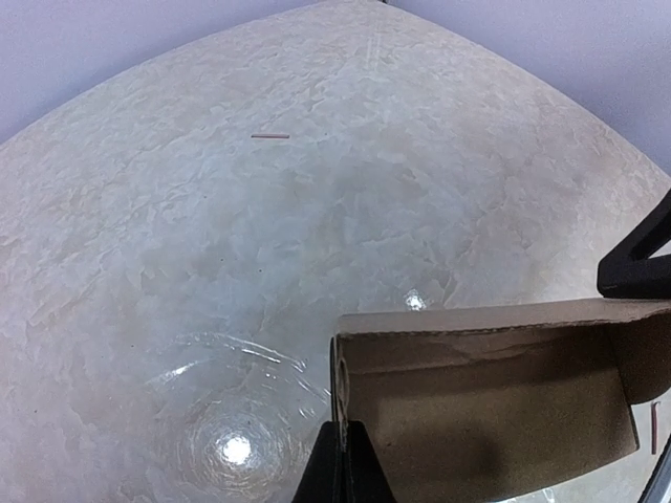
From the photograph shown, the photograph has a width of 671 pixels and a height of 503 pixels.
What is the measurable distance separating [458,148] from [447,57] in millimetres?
203

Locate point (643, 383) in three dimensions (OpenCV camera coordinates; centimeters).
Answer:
(10.6, 4.5, 9.2)

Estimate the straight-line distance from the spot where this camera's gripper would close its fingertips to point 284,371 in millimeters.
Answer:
122

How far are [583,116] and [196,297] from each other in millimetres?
491

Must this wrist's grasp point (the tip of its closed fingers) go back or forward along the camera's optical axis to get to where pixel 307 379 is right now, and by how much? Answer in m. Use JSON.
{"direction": "forward", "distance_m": 0.113}

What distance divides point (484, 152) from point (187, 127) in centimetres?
29.2

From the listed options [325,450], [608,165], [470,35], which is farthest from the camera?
[470,35]

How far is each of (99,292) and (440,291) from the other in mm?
244

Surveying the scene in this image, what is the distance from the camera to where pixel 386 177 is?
301 millimetres

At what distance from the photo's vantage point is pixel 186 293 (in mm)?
235

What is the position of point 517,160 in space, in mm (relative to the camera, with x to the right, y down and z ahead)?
(176, -89, 324)

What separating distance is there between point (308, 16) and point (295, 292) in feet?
1.57

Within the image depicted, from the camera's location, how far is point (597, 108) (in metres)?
0.44

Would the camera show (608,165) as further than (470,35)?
No

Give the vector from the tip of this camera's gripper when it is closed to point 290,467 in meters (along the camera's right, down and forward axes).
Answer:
(-0.026, 0.068, 0.084)

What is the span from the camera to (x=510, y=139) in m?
0.34

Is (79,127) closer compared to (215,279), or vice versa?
(215,279)

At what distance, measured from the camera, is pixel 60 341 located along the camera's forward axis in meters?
0.21

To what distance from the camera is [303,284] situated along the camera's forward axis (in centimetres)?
24.3

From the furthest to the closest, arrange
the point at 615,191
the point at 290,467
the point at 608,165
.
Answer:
the point at 608,165 > the point at 615,191 > the point at 290,467

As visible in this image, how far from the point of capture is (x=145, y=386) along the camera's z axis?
199mm

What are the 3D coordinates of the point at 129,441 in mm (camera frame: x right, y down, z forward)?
(-124, 114, 178)

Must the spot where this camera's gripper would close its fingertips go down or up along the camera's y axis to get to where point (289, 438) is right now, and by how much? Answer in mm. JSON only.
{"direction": "down", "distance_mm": 53}

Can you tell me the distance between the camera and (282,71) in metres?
0.40

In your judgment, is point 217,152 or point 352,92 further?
point 352,92

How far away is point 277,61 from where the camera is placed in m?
0.41

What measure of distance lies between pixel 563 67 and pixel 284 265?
520 mm
